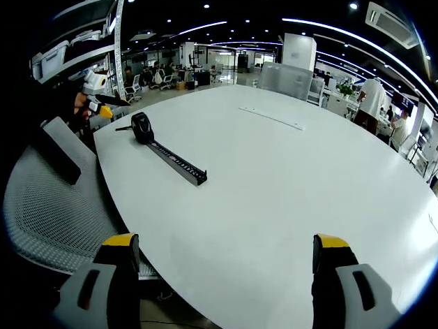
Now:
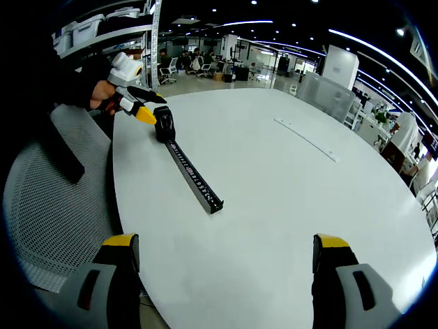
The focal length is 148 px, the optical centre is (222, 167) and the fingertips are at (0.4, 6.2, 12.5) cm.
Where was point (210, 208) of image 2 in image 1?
[197, 180]
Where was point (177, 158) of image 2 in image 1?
[159, 152]
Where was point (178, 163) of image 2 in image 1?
[162, 155]
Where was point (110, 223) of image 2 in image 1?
[110, 216]
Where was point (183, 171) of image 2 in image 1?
[167, 160]
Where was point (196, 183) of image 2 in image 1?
[180, 165]
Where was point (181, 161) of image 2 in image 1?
[164, 153]
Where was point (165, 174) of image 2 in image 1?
[152, 167]
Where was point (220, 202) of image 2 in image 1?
[204, 173]
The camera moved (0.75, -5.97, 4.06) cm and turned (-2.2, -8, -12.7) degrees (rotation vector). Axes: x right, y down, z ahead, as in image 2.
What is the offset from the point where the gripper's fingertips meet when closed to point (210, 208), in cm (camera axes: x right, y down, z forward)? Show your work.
In image 1: (197, 180)
Lens distortion: small
Corrected for the turn = (197, 180) rotated by (2.2, 8, 12.7) degrees = (216, 171)
Parallax in y = 171 - 208 = -37 px
Pixels from centre = 171 - 167 = 4 px
Depth = (focal length * move down - pixels from centre * move ahead) / parallax = (148 * (-5.97) - 4 * 4.06) / (-37) = (-883.56 - 16.24) / (-37) = -899.8 / (-37) = 24.3 cm
Right of the camera ≈ -1.9 cm
Down from the camera ≈ 6.9 cm
From the fingertips = (right, down, depth) - fingertips = (-1.9, 6.9, 24.3) - (0.4, 6.2, 12.5) = (-2.3, 0.7, 11.8) cm
Between the fingers? no
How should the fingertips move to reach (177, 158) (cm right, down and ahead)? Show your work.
In image 1: (159, 152)
Lens distortion: too large to triangulate
Depth by eye ≈ 31.9 cm
Right of the camera ≈ -10.0 cm
Down from the camera ≈ -2.0 cm
From the fingertips = (right, down, depth) - fingertips = (-10.0, -2.0, 31.9) - (0.4, 6.2, 12.5) = (-10.4, -8.2, 19.4) cm
Between the fingers? no
